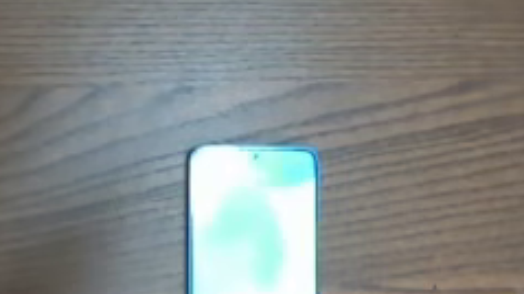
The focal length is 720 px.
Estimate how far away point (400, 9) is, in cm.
44.0
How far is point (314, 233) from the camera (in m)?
0.41
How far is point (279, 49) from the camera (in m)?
0.43
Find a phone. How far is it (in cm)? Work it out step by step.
Location: (253, 183)
Endpoints: (189, 288), (316, 288)
Apparent size = 316 - 189 = 127 px
Physical size: about 7.4 cm
Depth = focal length * physical size / apparent size = 720 * 7.4 / 127 = 42.0 cm
